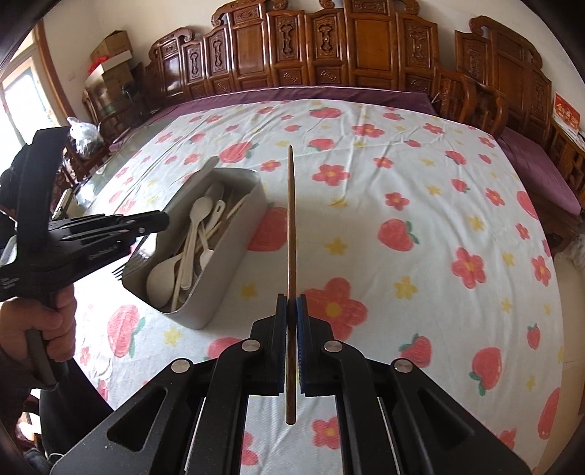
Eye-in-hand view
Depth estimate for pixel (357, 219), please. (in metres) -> approx. 0.277m
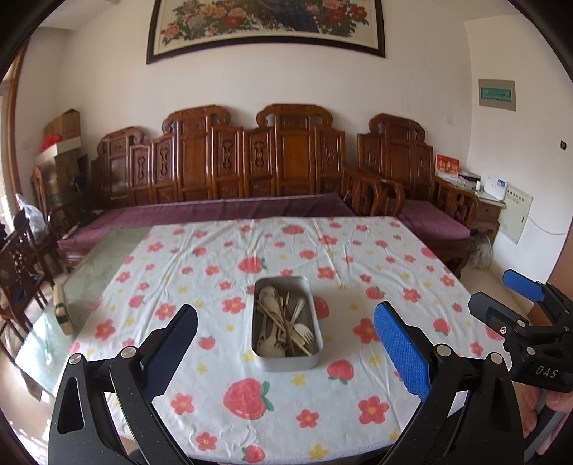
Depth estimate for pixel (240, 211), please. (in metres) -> approx. 1.231m
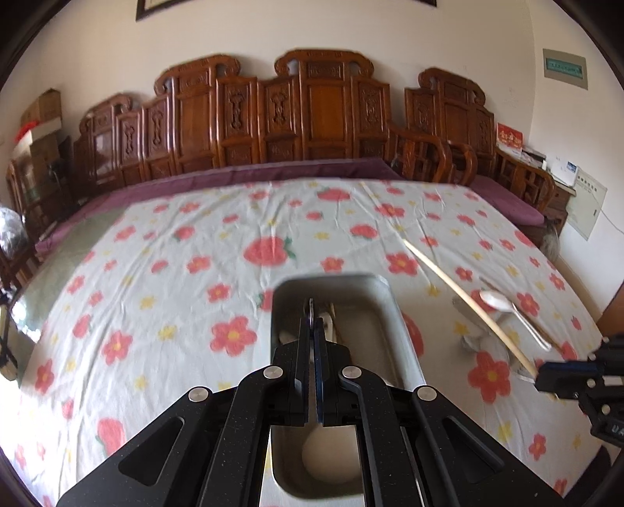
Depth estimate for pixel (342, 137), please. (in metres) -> approx. 1.104m
